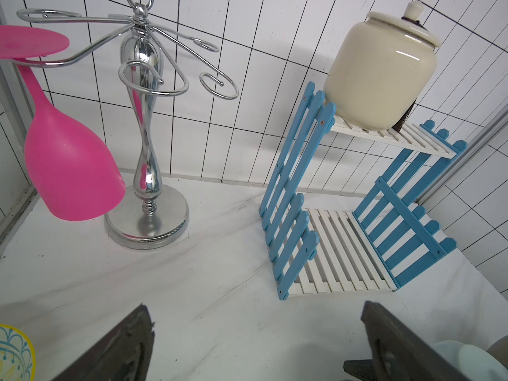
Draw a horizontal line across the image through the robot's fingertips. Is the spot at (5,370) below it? Yes.
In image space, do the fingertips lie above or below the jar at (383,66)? Below.
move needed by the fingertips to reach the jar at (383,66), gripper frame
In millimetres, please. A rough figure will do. 159 millimeters right, 97 millimeters up and 231 millimeters forward.
